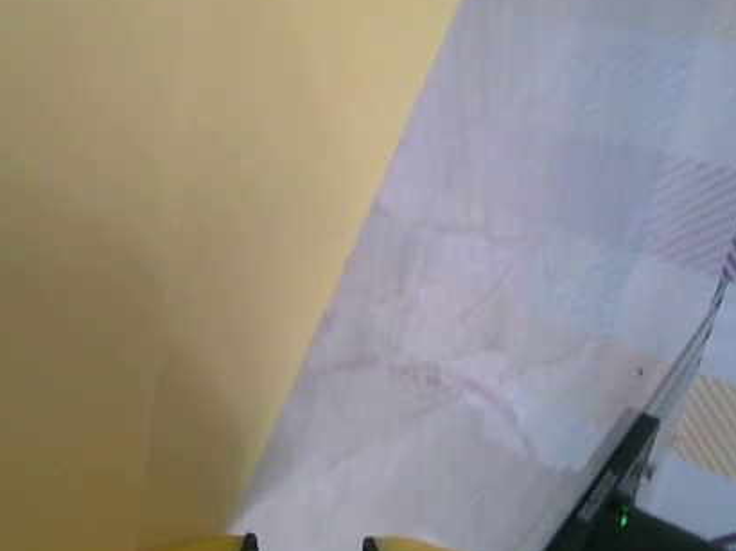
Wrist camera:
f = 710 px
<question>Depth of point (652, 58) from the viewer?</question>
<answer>About 19.5 centimetres.</answer>
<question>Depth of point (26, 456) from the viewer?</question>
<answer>About 6.2 centimetres.</answer>
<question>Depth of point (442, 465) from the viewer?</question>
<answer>About 16.0 centimetres.</answer>
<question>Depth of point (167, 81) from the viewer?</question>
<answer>About 6.3 centimetres.</answer>
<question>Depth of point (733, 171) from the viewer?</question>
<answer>About 40.4 centimetres.</answer>
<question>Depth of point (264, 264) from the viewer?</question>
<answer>About 8.3 centimetres.</answer>
